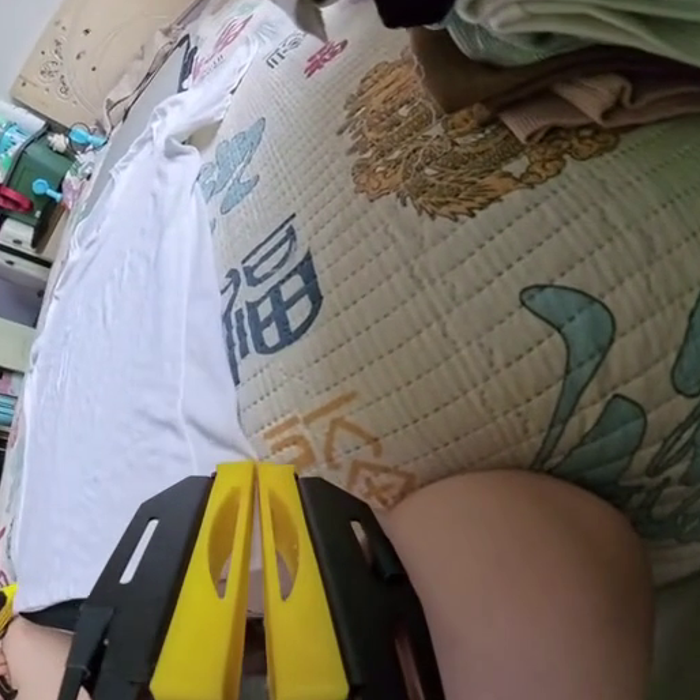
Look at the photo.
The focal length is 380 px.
Query: distance camera the point at (375, 207)
(in centimeters)
Result: The point at (375, 207) sits about 20.7 centimetres away.
Query: Is the separation between the point at (233, 489) and the camera under 4 centimetres?
Result: no
Query: Give me the range from the camera to the point at (387, 369). (in centimeters)
Result: About 17.5 centimetres from the camera.
Query: Is it the point at (192, 437) or the point at (102, 149) that's closer to the camera?
Result: The point at (192, 437) is nearer.
